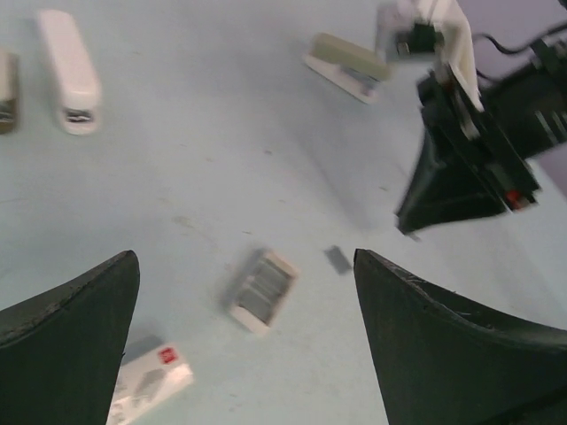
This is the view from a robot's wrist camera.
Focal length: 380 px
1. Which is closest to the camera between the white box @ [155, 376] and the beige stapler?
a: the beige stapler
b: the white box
b
